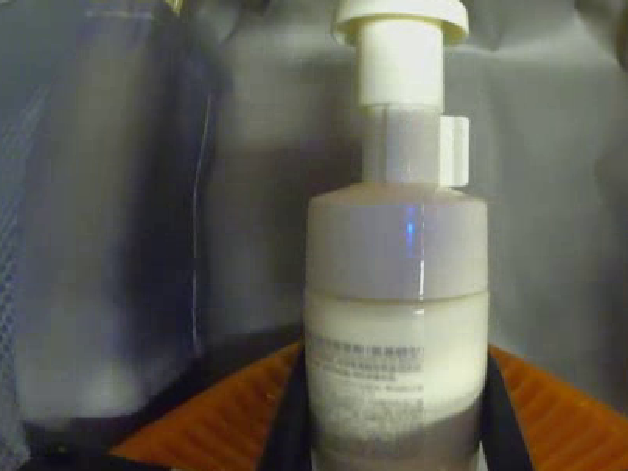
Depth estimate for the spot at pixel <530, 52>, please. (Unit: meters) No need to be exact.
0.20 m
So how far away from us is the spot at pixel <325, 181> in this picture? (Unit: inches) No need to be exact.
7 in
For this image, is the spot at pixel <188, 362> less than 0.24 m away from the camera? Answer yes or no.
yes
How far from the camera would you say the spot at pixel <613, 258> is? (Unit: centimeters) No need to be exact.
18 cm
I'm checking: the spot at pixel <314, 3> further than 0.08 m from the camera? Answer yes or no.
yes
